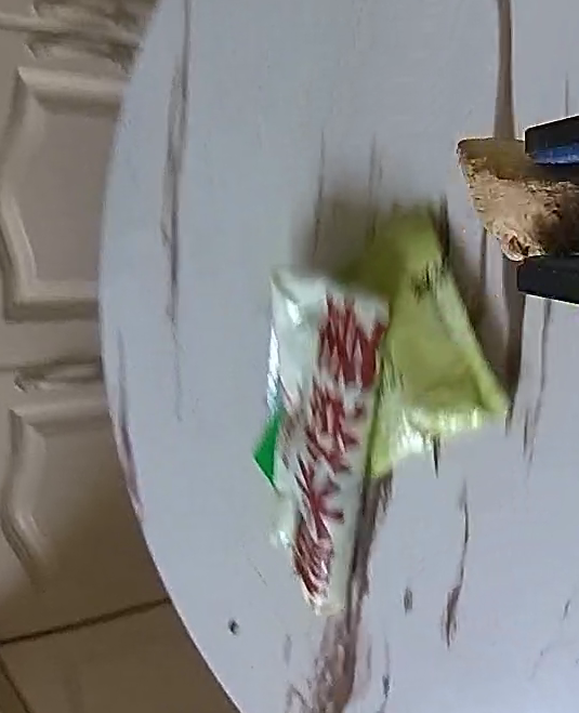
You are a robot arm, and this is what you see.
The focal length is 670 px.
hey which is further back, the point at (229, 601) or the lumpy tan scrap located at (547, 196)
The point at (229, 601).
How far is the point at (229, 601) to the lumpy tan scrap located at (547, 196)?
Approximately 12.5 inches.
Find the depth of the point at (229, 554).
Approximately 14.1 inches.
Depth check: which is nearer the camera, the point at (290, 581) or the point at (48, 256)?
The point at (290, 581).
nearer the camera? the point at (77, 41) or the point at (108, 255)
The point at (108, 255).
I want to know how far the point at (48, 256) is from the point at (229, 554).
Approximately 20.8 inches.
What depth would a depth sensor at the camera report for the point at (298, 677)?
Approximately 12.8 inches.
